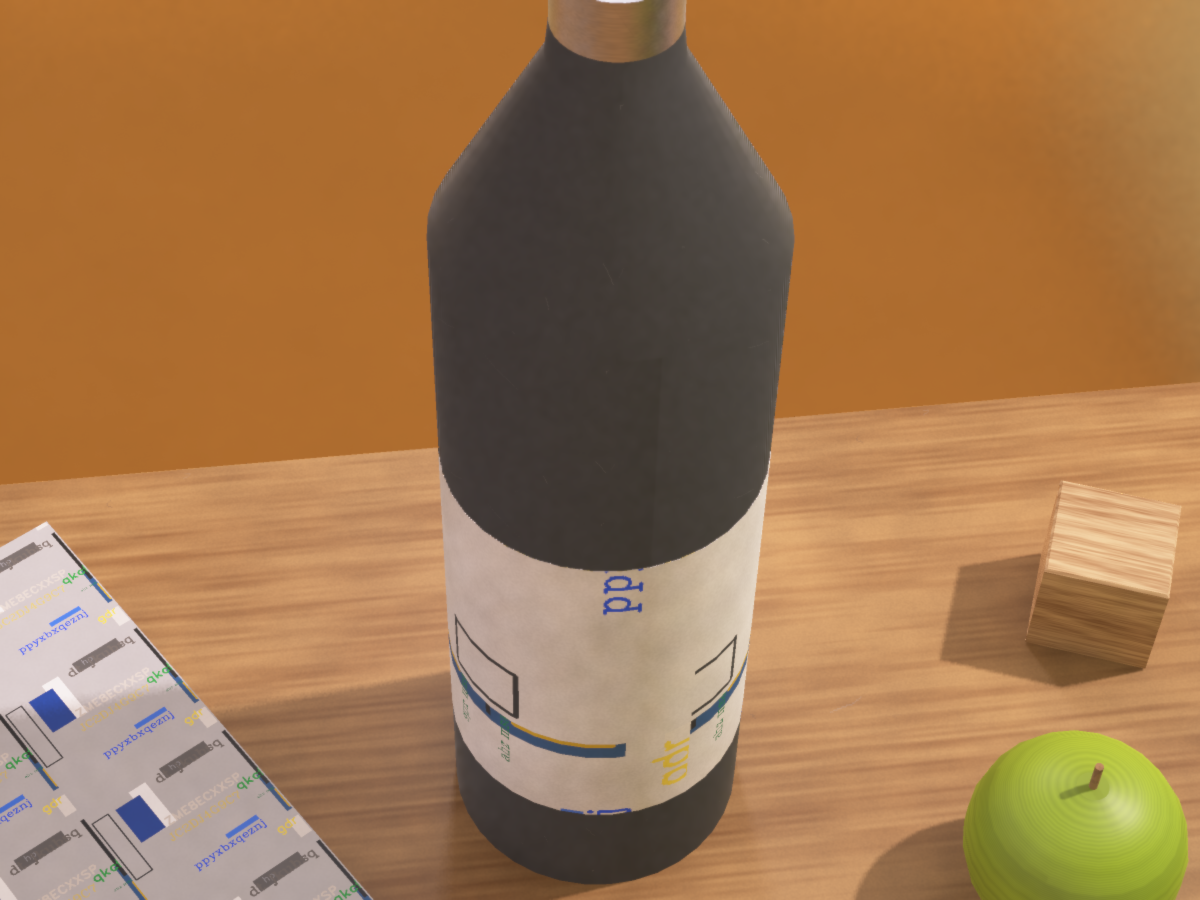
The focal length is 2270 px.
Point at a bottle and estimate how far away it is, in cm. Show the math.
Pixel: (604, 442)
Edge pixels: (438, 442), (771, 442)
Size in pixels = 771 − 438 = 333 px
Actual size ≈ 8.5 cm
Distance = focal length × actual size / size in pixels = 2270 × 8.5 / 333 = 57.9 cm
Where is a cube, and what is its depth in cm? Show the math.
Pixel: (1104, 574)
Edge pixels: (1088, 655), (1122, 493)
Size in pixels = √((1122 − 1088)² + (655 − 493)²) = 166 px
Actual size ≈ 5.4 cm
Distance = focal length × actual size / size in pixels = 2270 × 5.4 / 166 = 73.8 cm
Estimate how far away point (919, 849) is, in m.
0.701
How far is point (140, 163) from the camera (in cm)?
107.4
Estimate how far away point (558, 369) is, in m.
0.519
